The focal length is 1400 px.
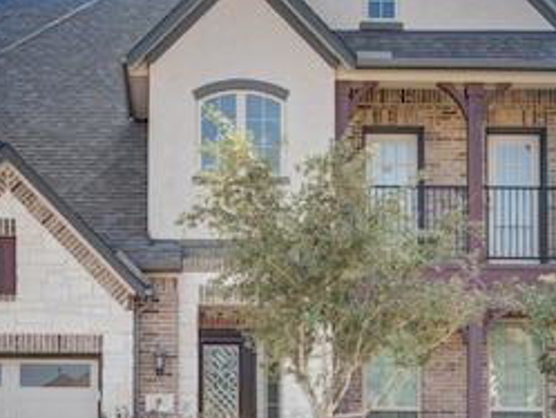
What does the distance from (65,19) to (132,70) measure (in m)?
5.83

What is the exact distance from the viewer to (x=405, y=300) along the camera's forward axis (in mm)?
14894

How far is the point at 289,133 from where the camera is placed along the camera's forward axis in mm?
21313

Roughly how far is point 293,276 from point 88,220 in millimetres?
7718

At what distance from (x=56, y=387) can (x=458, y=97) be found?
756 cm

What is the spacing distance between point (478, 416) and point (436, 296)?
6.47 meters

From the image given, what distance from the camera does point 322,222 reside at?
1472cm

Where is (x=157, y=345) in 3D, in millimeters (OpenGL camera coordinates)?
(-1765, -1993, -20408)

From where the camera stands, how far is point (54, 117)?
78.7 ft

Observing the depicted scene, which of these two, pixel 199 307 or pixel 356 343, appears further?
pixel 199 307

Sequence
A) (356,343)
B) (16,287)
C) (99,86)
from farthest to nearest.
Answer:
1. (99,86)
2. (16,287)
3. (356,343)

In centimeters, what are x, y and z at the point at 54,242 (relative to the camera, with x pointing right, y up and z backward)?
(-317, -47, -1977)

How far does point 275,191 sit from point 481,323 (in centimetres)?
679

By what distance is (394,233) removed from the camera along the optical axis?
586 inches

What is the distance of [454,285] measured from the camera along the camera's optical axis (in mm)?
15245

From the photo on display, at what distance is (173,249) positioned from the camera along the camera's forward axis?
20566 millimetres

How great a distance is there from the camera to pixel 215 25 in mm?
21409

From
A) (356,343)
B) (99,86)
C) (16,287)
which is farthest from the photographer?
(99,86)

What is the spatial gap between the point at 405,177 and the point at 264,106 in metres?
2.75

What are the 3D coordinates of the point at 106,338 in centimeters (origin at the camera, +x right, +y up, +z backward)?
(-244, -184, -1977)

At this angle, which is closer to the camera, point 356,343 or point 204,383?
point 356,343

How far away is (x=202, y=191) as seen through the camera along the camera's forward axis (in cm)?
2110

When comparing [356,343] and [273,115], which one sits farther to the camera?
[273,115]
